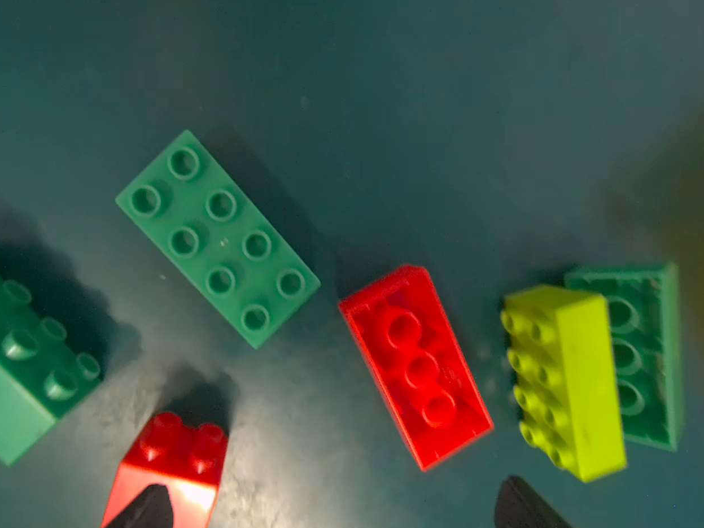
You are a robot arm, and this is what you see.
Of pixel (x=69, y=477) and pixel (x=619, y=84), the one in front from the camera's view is pixel (x=69, y=477).
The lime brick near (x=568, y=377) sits 14.0cm from the camera.
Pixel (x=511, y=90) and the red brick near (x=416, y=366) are 11.0cm apart.
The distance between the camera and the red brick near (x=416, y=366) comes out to 14.0cm.
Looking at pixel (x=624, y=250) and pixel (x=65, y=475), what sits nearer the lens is pixel (x=65, y=475).
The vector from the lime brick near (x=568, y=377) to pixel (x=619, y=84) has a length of 11.8cm.
